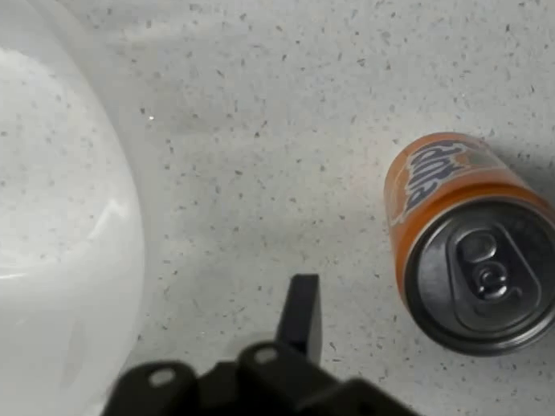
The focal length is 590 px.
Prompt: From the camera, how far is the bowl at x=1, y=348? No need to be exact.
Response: I'd estimate 0.28 m.

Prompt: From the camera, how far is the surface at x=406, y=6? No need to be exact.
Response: I'd estimate 0.25 m.

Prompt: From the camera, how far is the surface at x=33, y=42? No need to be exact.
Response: I'd estimate 0.28 m.

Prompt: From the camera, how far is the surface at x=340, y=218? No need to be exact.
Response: I'd estimate 0.28 m.

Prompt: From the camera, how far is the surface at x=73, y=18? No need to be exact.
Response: I'd estimate 0.27 m.

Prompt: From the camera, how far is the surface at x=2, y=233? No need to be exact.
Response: I'd estimate 0.30 m.

